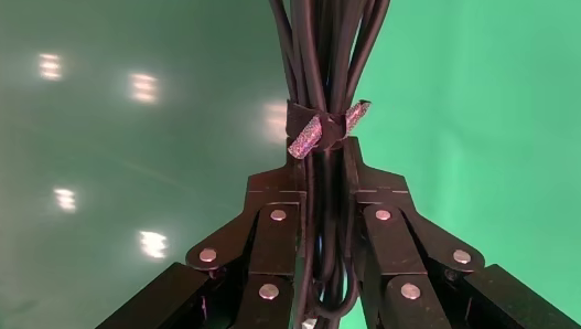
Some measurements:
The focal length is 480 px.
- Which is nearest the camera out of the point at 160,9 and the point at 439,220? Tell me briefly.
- I'd say the point at 439,220.
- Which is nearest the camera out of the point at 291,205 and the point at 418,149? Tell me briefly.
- I'd say the point at 291,205.
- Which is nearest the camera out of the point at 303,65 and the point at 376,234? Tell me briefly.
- I'd say the point at 376,234.
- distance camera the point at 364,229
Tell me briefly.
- About 12 cm.
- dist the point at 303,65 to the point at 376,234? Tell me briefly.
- They're about 5 cm apart.
